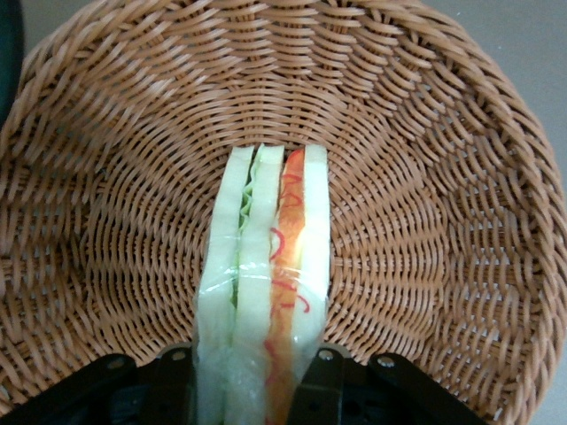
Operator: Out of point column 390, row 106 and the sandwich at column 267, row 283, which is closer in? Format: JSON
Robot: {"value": "sandwich at column 267, row 283"}
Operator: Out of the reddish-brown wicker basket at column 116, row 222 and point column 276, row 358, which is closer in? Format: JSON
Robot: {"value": "point column 276, row 358"}
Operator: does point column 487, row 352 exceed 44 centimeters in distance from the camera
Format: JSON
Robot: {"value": false}
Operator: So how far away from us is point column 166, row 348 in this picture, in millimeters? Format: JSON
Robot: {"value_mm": 121}
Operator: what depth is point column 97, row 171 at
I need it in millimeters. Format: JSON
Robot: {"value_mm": 196}
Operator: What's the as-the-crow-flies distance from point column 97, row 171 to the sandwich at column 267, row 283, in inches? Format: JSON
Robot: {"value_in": 5.2}
